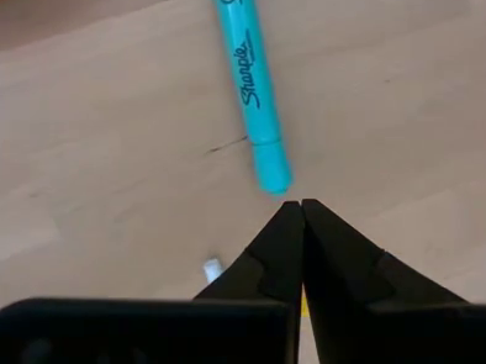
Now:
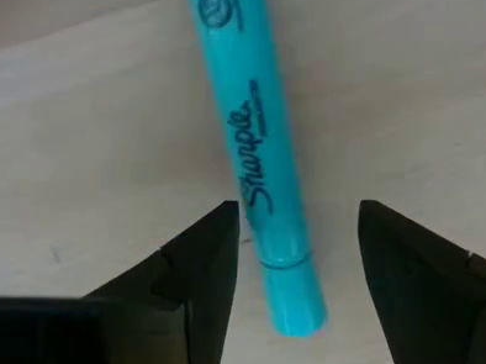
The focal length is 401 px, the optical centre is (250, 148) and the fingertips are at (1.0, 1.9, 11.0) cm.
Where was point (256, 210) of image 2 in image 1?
[250, 106]
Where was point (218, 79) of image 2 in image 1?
[229, 31]
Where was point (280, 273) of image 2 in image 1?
[262, 147]
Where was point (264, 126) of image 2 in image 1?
[253, 56]
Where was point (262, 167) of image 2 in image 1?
[253, 79]
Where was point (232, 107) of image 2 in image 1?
[236, 46]
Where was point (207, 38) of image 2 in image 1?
[223, 9]
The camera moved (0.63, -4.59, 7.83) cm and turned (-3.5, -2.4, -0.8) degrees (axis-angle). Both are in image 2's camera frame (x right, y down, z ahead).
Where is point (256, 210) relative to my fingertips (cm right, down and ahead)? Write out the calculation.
Same point in image 1: (250, 106)
Lens distortion: small
Without the rotation = (250, 106) rotated by (3.5, 2.4, 0.8) degrees = (268, 81)
Disparity in y = 81 − 210 = -129 px
Pixels from centre = 81 − 148 = -67 px
Depth = (focal length × move down − pixels from centre × move ahead) / disparity = (401 × (-4.59) − (-67) × 7.83) / (-129) = (-1840.59 − (-524.61)) / (-129) = -1315.98 / (-129) = 10.2 cm
Right of the camera = (x − centre x) × depth / focal length = (256 − 250) × 10.2 / 401 = 0.2 cm
Down from the camera = (y − centre y) × depth / focal length = (210 − 148) × 10.2 / 401 = 1.6 cm
Offset = (right, down, depth) − fingertips = (0.2, 1.6, 10.2) − (1.0, 1.9, 11.0) = (-0.8, -0.3, -0.8) cm
Would closing now pinch that exact spot? yes
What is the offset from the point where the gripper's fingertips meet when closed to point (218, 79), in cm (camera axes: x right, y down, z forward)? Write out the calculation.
Same point in image 1: (229, 31)
Lens distortion: small
Without the rotation = (229, 31) rotated by (3.5, 2.4, 0.8) degrees = (247, 4)
Disparity in y = 4 − 79 = -75 px
Pixels from centre = 4 − 148 = -144 px
Depth = (focal length × move down − pixels from centre × move ahead) / disparity = (401 × (-4.59) − (-144) × 7.83) / (-75) = (-1840.59 − (-1127.52)) / (-75) = -713.07 / (-75) = 9.5 cm
Right of the camera = (x − centre x) × depth / focal length = (218 − 250) × 9.5 / 401 = -0.8 cm
Down from the camera = (y − centre y) × depth / focal length = (79 − 148) × 9.5 / 401 = -1.6 cm
Offset = (right, down, depth) − fingertips = (-0.8, -1.6, 9.5) − (1.0, 1.9, 11.0) = (-1.8, -3.5, -1.5) cm
Would closing now pinch that exact spot? no
